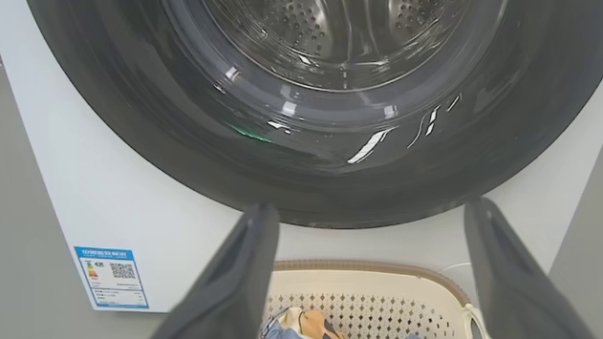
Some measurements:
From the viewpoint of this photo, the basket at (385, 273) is twenty-two inches away.
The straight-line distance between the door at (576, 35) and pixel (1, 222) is thirty-four inches.
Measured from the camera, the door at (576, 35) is fourteen inches away.
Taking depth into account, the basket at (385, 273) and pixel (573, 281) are fourteen inches apart.
